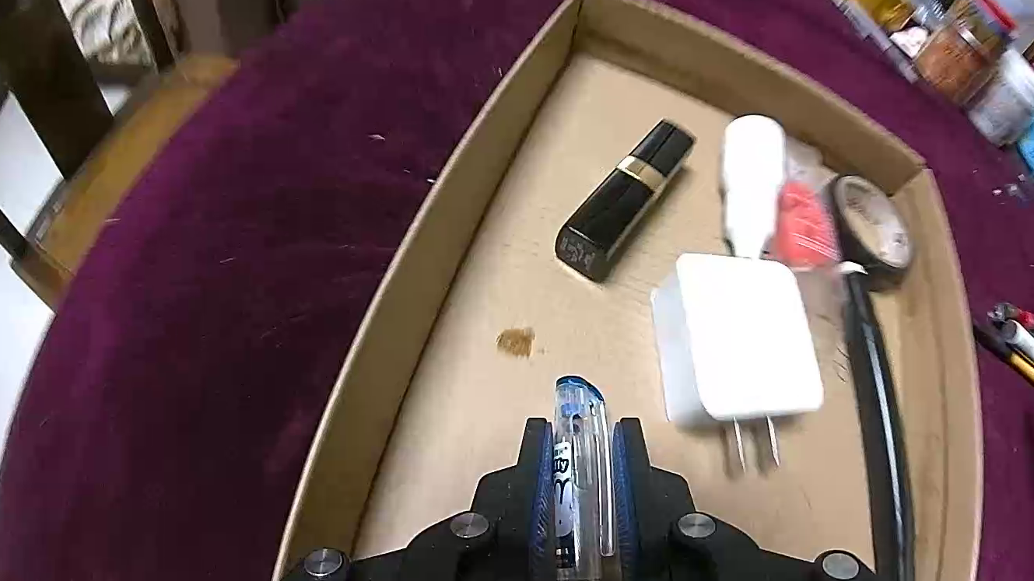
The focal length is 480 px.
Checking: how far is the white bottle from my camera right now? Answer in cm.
16.8
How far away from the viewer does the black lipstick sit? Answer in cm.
15.1
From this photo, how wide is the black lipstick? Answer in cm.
1.8
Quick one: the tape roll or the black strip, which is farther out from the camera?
tape roll
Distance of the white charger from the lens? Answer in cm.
13.1
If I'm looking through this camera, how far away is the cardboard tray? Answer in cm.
13.7
